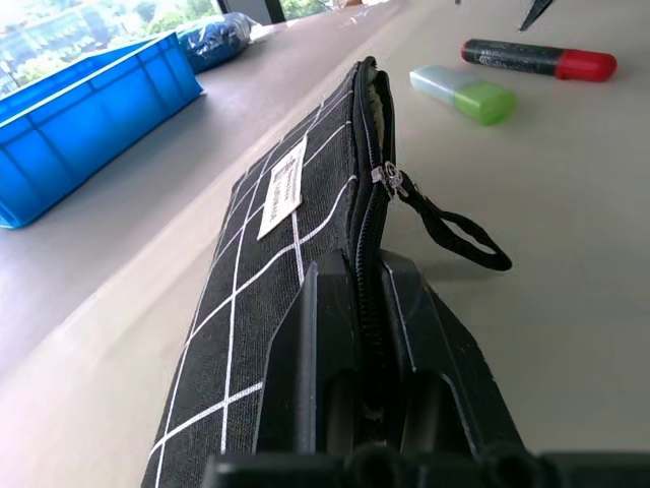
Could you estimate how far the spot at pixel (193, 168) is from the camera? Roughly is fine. 0.35 m
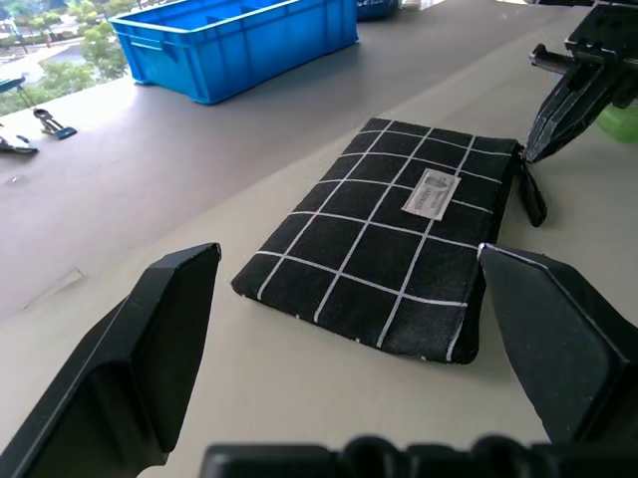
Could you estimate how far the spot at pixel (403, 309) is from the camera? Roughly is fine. 0.19 m
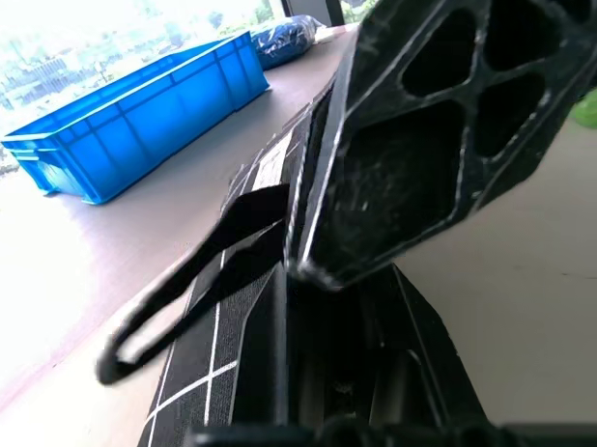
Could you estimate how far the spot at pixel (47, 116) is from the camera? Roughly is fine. 0.52 m
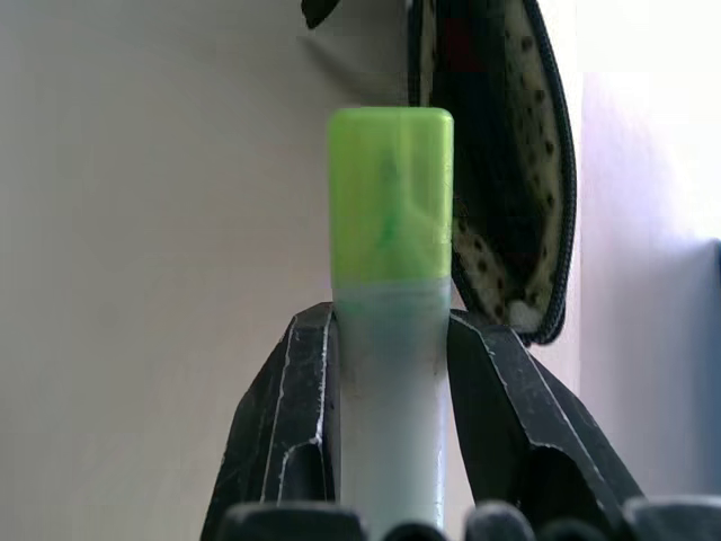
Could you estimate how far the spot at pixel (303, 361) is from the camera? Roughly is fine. 0.07 m
